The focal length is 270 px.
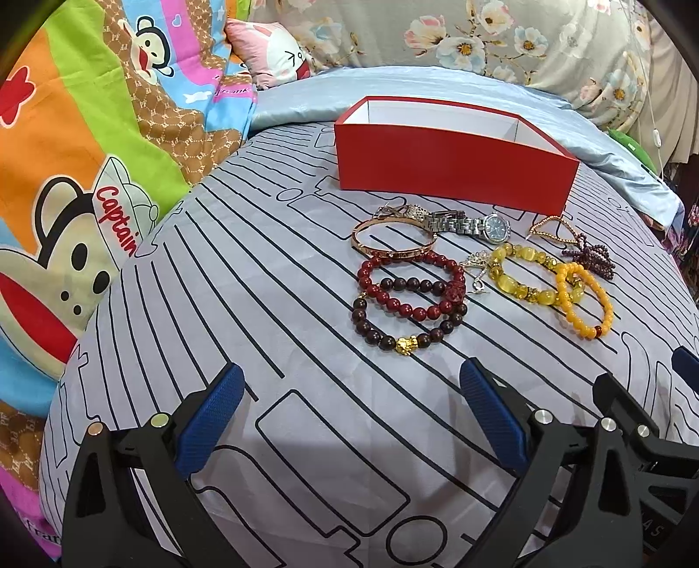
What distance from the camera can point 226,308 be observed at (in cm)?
16.1

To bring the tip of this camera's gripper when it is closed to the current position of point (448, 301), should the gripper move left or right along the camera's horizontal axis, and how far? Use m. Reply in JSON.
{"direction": "right", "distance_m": 0.056}

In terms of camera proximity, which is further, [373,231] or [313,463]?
[373,231]

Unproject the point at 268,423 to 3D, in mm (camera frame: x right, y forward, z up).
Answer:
(-39, 112, -67)

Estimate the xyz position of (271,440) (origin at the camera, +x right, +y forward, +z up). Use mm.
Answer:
(-37, 107, -73)

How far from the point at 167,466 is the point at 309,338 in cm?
10.4

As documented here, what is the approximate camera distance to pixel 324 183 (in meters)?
0.259

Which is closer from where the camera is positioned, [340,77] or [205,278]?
[205,278]

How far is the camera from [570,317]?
0.416 feet

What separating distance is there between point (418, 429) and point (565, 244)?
0.672ft

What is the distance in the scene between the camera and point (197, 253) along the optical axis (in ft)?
0.652

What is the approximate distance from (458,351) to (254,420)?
0.364 feet

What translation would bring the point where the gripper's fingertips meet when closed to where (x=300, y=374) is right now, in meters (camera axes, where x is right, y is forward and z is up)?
(-0.025, -0.001, -0.011)

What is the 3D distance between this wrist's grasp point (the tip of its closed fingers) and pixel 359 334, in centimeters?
1.6

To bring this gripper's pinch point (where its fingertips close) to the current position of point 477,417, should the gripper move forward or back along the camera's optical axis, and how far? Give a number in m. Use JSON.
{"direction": "back", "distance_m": 0.042}

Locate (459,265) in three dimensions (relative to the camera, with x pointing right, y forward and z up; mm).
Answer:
(75, 174, 13)

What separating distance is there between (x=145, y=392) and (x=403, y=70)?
1.228 meters

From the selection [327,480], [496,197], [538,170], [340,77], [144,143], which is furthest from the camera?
[340,77]

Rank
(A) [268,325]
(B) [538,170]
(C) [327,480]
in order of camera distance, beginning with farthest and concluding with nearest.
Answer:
(B) [538,170] → (A) [268,325] → (C) [327,480]

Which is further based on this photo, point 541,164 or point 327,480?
point 541,164

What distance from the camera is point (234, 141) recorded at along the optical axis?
0.399m

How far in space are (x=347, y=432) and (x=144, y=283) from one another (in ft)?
0.655

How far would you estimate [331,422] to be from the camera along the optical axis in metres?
0.112

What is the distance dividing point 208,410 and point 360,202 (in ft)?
0.656

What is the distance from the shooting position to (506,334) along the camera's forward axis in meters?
0.135

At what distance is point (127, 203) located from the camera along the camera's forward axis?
0.669 feet

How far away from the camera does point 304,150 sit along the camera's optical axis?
33.3 centimetres
